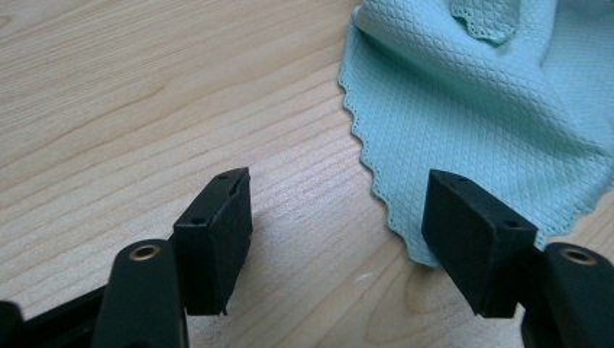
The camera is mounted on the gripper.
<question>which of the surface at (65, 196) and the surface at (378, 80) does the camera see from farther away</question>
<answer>The surface at (378, 80).</answer>
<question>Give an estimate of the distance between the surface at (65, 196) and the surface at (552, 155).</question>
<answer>18.3 cm.</answer>
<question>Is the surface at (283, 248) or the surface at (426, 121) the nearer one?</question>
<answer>The surface at (283, 248).</answer>
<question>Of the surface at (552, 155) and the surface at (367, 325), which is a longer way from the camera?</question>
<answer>The surface at (552, 155).</answer>
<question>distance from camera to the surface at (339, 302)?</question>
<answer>9.5 cm.</answer>
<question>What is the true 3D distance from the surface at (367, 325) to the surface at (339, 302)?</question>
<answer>1.0 cm.</answer>
